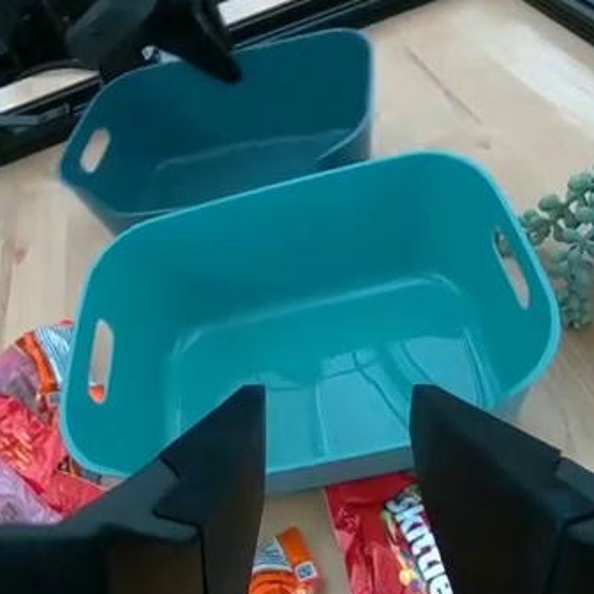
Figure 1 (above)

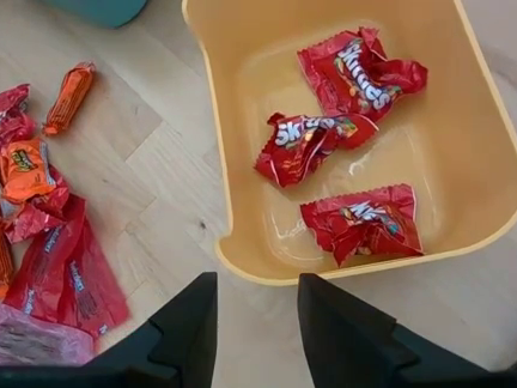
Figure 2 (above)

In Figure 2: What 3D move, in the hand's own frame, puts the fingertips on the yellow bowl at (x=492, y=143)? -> right: 11.5 cm, up: 2.6 cm and forward: 8.4 cm
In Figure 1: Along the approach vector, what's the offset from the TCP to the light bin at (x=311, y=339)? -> approximately 20.4 cm
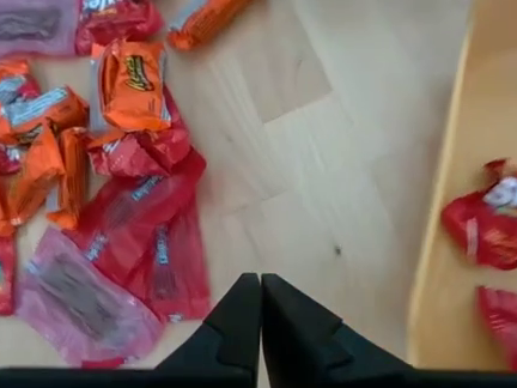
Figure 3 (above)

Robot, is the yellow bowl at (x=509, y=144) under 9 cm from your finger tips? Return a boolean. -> false
